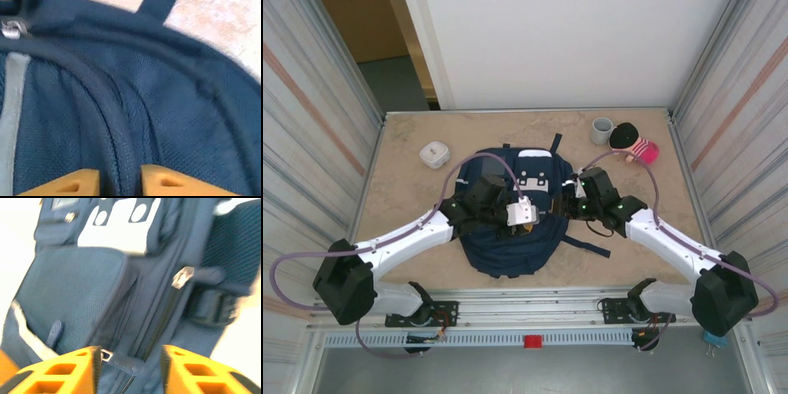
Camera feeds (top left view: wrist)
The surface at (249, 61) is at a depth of 24.8 cm.
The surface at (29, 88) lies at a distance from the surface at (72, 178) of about 5.2 cm.
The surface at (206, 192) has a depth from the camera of 7.7 cm.
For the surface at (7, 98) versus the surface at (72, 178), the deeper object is the surface at (7, 98).
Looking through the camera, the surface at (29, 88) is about 12.6 cm away.
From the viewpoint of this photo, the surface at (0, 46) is 13.0 cm away.
